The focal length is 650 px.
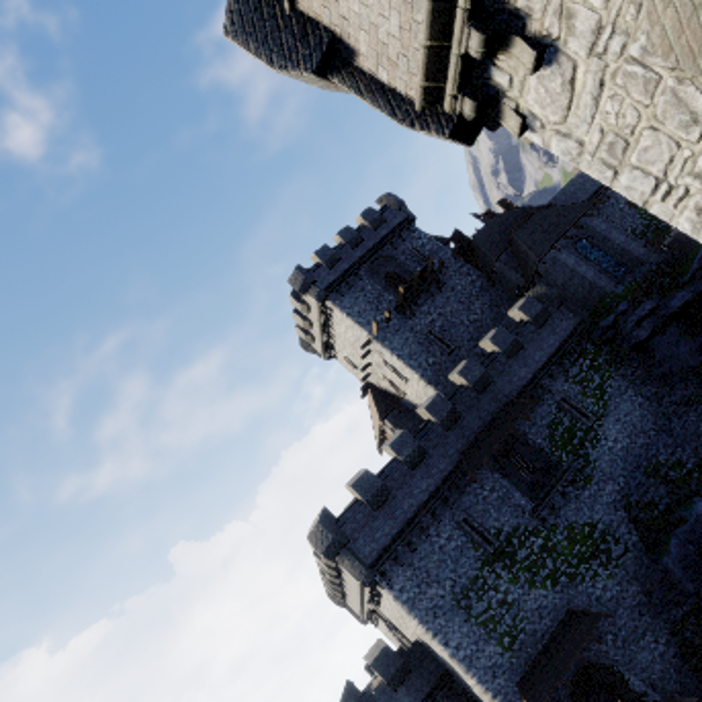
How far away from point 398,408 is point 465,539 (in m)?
16.4

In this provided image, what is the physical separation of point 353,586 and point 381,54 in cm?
3737

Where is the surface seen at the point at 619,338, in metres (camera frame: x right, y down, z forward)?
(16.65, -0.93, 40.27)

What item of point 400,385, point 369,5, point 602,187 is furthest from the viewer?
point 602,187

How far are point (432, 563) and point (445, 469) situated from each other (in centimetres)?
480

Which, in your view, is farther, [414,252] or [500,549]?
[414,252]

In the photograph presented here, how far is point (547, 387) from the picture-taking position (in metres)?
39.4

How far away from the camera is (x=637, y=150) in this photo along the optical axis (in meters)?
6.63

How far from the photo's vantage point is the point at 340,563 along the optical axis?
3544cm

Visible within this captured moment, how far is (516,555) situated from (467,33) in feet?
107

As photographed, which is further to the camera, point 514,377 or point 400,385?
point 400,385

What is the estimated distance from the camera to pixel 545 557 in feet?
116

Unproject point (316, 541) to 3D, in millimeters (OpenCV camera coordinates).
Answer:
(-1700, 9594, 35638)

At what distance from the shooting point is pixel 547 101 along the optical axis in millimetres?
7012

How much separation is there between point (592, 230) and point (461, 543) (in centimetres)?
2297

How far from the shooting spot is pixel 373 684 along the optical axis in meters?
37.9

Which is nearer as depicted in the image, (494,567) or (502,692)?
(502,692)

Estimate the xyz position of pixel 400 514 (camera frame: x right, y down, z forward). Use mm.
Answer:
(2698, 8403, 36054)

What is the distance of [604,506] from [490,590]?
7.76m

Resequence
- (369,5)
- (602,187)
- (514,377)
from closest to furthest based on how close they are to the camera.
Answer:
1. (369,5)
2. (514,377)
3. (602,187)

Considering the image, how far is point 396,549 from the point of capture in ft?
117

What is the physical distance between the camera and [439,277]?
49139 millimetres

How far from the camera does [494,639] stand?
3380 cm
